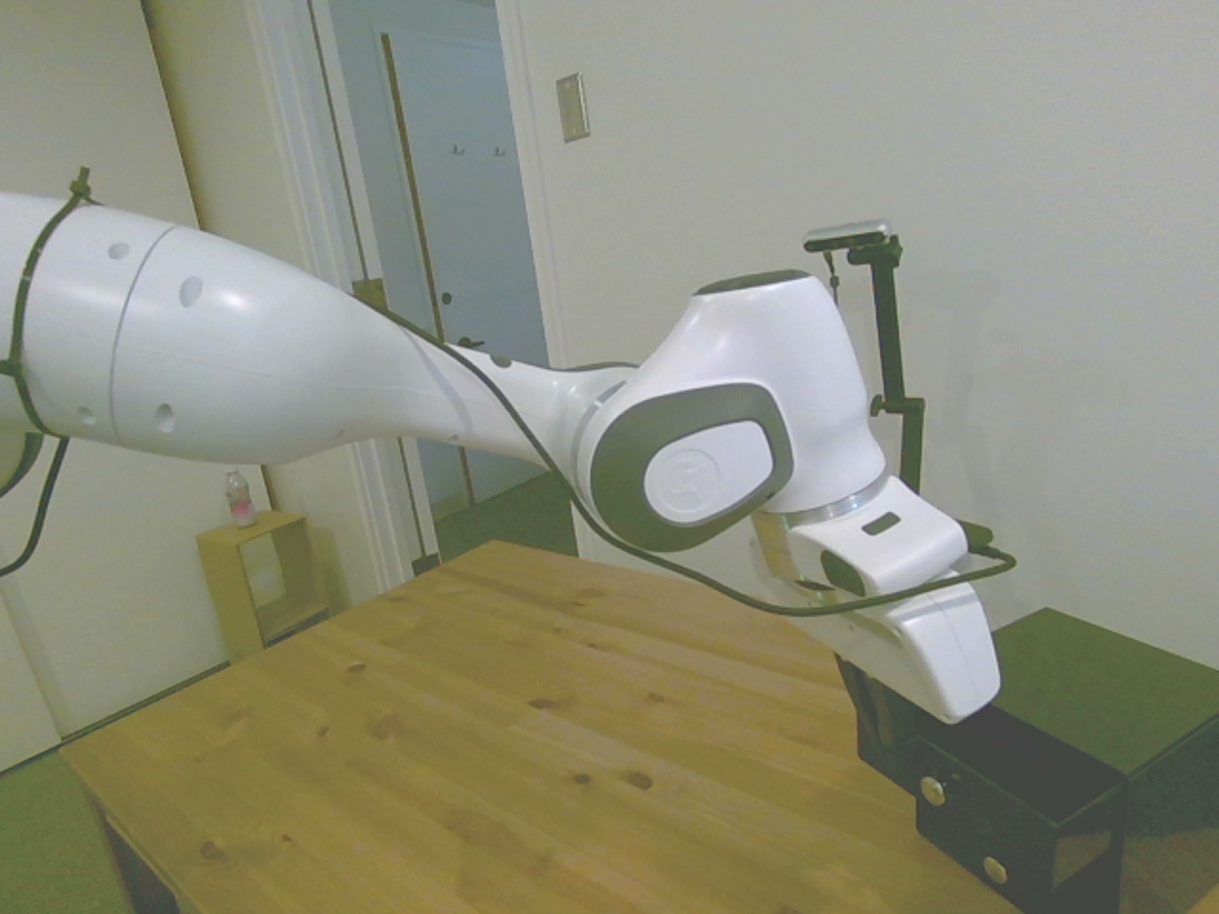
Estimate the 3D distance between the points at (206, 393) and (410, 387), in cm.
13.4
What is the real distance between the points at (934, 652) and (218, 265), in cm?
38.7
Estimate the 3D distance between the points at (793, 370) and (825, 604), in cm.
16.6
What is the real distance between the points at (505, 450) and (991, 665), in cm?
30.6
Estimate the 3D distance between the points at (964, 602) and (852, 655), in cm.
10.1
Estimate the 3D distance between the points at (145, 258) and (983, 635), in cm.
43.7
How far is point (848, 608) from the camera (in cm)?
45.3
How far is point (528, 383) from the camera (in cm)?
48.0
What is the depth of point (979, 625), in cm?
38.8
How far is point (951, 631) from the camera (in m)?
0.384
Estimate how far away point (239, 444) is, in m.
0.341
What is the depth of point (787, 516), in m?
0.426
